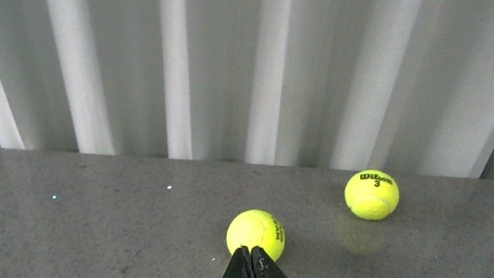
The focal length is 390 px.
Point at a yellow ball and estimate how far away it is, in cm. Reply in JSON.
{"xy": [373, 193], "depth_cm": 50.6}
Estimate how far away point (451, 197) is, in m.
0.601
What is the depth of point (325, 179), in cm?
62.8
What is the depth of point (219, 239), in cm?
50.0
